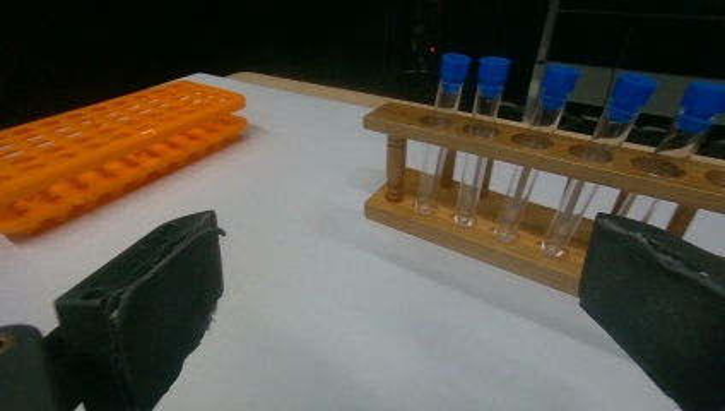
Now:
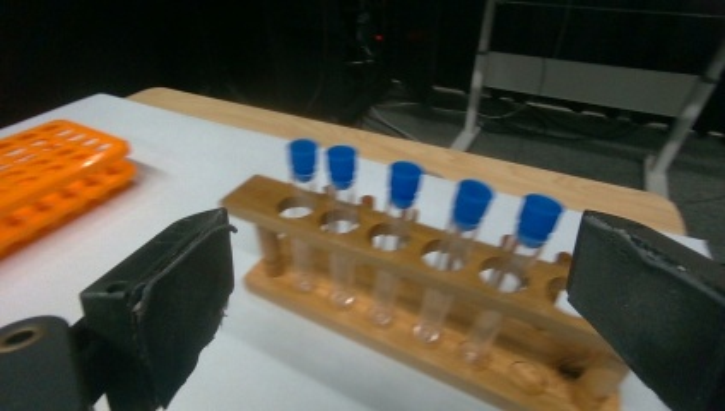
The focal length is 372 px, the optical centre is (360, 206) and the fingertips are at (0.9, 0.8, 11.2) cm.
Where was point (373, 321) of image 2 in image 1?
[497, 238]
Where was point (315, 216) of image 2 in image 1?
[458, 127]
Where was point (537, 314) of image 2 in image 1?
[701, 192]
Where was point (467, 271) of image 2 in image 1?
[619, 163]
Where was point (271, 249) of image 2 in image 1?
[397, 171]
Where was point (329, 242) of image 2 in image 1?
[476, 144]
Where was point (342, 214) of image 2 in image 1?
[481, 128]
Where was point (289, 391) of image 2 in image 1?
[421, 291]
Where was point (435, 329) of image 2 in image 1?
[559, 248]
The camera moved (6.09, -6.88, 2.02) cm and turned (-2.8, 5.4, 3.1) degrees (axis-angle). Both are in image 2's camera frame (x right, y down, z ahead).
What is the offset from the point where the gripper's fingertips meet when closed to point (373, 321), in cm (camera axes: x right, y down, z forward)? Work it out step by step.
In image 1: (497, 238)
Lens distortion: small
With the camera's turn undone = (497, 238) rotated by (2.8, -5.4, -3.1) degrees = (459, 213)
Shift in y = 213 - 321 = -108 px
Pixels from centre = 213 - 206 = 7 px
Depth = (focal length · move down - pixels from centre · move ahead) / shift = (372 · (-6.88) - 7 · 2.02) / (-108) = (-2559.36 - 14.14) / (-108) = -2573.5 / (-108) = 23.8 cm
Right of the camera = (x - centre x) · depth / focal length = (373 - 360) · 23.8 / 372 = 0.8 cm
Down from the camera = (y - centre y) · depth / focal length = (321 - 206) · 23.8 / 372 = 7.4 cm
Offset = (right, down, depth) - fingertips = (0.8, 7.4, 23.8) - (0.9, 0.8, 11.2) = (-0.1, 6.6, 12.6) cm
Would closing now pinch that exact spot? no
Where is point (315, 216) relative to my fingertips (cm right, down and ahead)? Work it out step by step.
In image 1: (458, 127)
Lens distortion: small
With the camera's turn undone = (458, 127) rotated by (2.8, -5.4, -3.1) degrees = (417, 105)
Shift in y = 105 - 216 = -111 px
Pixels from centre = 105 - 206 = -101 px
Depth = (focal length · move down - pixels from centre · move ahead) / shift = (372 · (-6.88) - (-101) · 2.02) / (-111) = (-2559.36 - (-204.02)) / (-111) = -2355.34 / (-111) = 21.2 cm
Right of the camera = (x - centre x) · depth / focal length = (315 - 360) · 21.2 / 372 = -2.6 cm
Down from the camera = (y - centre y) · depth / focal length = (216 - 206) · 21.2 / 372 = 0.6 cm
Offset = (right, down, depth) - fingertips = (-2.6, 0.6, 21.2) - (0.9, 0.8, 11.2) = (-3.5, -0.2, 10.0) cm
Would closing now pinch that exact spot? no
